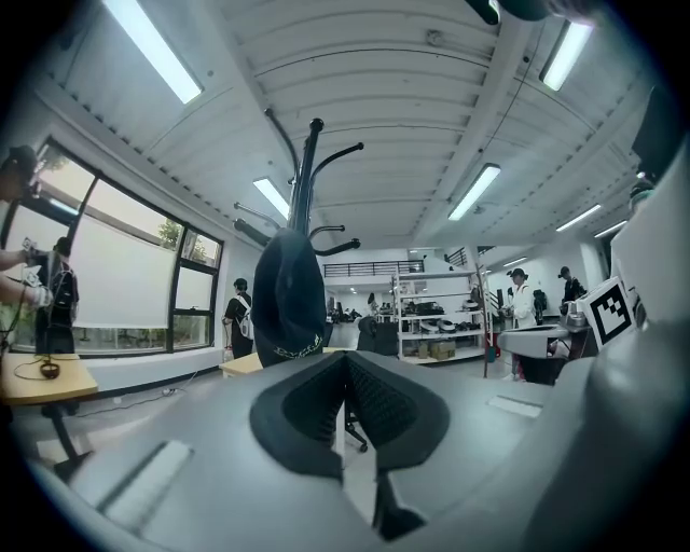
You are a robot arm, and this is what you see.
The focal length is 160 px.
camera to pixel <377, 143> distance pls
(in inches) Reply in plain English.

Relative to the camera, pixel <377, 143> sits at a depth of 56.9 inches.

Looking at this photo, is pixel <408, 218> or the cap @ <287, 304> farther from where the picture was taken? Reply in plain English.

Between pixel <408, 218> and the cap @ <287, 304>, the object deeper in the scene is pixel <408, 218>.

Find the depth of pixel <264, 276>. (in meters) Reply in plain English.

In camera coordinates, pixel <264, 276> has a depth of 0.214 meters.

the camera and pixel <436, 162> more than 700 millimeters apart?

Yes.

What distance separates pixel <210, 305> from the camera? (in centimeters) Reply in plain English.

The distance from the camera to pixel <210, 305> is 273.1 centimeters.

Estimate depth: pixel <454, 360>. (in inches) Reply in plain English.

Relative to the camera, pixel <454, 360> sits at a depth of 102.7 inches.

